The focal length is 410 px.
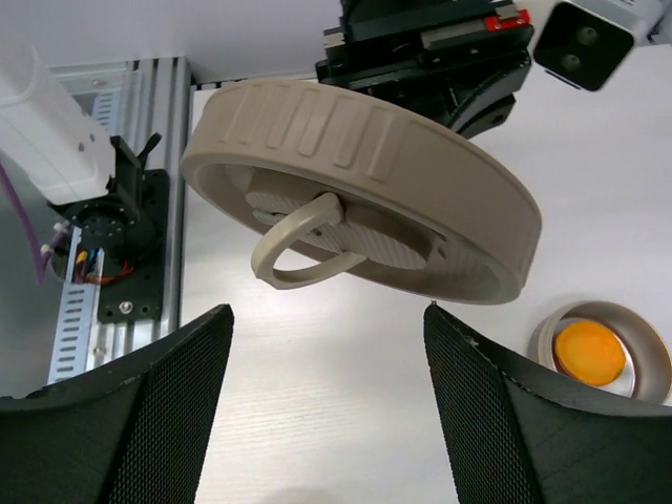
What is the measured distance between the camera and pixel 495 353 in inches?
3.90

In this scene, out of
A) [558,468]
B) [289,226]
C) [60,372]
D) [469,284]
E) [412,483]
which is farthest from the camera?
[60,372]

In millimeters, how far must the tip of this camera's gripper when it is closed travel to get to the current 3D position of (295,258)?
335

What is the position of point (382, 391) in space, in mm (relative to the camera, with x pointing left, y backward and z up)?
(-48, -421, -139)

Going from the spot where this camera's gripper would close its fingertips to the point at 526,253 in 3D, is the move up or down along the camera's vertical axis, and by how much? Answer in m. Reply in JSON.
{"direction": "up", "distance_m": 0.021}

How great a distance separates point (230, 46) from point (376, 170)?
0.63m

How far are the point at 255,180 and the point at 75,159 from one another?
273mm

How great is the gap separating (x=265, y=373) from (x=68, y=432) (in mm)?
390

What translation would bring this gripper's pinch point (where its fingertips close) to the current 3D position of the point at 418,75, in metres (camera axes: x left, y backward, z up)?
(-0.042, -0.041, 0.104)

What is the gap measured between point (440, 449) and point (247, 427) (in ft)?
0.63

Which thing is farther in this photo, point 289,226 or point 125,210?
point 125,210

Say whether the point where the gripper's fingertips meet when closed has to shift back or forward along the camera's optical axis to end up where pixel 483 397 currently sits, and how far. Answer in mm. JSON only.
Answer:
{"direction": "back", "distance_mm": 57}

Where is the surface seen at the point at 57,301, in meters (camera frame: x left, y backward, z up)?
(0.323, -0.472, -0.054)

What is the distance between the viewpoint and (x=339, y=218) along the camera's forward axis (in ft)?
0.39

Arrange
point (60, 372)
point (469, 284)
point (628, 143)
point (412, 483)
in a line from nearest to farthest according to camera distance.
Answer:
point (469, 284) → point (412, 483) → point (60, 372) → point (628, 143)

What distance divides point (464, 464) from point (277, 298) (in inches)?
14.69

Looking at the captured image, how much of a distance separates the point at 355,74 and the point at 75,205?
29.9cm

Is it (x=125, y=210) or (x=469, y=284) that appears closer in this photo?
(x=469, y=284)

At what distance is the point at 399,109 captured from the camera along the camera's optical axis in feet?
0.29

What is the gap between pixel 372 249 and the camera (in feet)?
0.46

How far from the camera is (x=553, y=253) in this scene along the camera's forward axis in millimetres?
472

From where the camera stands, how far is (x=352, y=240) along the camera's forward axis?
14.0 cm

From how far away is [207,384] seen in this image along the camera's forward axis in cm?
12.0

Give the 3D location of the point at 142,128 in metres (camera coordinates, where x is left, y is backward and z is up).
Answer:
(0.269, -0.567, 0.176)

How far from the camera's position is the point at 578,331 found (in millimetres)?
406

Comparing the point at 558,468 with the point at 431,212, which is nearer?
the point at 558,468

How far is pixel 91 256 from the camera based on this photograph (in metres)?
0.48
